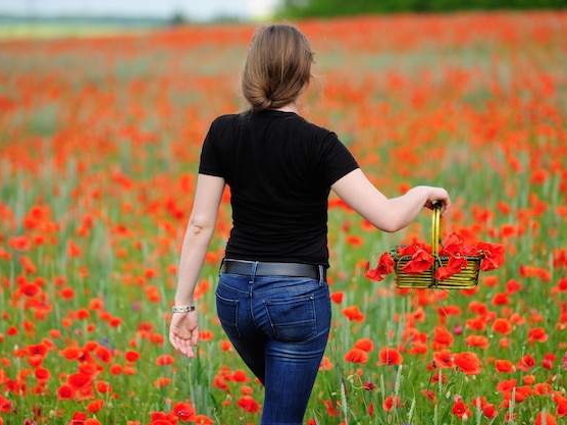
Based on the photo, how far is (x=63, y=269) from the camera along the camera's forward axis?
29.9 ft

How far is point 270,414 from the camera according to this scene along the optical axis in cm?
448

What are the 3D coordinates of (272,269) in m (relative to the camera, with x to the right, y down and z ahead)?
(-0.03, 0.17, 4.36)

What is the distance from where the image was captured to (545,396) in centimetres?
582

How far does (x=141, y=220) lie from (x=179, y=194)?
3.75 ft

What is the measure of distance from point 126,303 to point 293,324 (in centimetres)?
471

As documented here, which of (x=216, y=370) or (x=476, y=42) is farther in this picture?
(x=476, y=42)

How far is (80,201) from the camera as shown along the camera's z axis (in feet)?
41.8

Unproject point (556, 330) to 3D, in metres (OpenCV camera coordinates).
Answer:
(1.27, 0.55, 7.02)

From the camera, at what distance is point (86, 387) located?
5256 mm

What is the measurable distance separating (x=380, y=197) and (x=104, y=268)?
18.4 feet

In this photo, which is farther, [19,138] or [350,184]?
[19,138]

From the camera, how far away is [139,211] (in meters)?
12.0

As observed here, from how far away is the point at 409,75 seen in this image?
86.3ft

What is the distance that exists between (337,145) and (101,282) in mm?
3865

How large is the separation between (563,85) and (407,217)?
17.1 metres

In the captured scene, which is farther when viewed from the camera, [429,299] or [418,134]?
[418,134]

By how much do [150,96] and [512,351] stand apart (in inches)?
779

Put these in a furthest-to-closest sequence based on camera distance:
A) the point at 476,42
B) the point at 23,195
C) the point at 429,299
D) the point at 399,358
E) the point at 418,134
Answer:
the point at 476,42 → the point at 418,134 → the point at 23,195 → the point at 429,299 → the point at 399,358

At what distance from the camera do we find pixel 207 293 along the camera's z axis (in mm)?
7824

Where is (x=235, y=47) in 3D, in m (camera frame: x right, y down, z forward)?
(-1.36, -4.64, 42.29)

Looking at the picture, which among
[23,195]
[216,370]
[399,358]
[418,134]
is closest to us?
[399,358]

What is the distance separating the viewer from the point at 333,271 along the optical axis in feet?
30.7
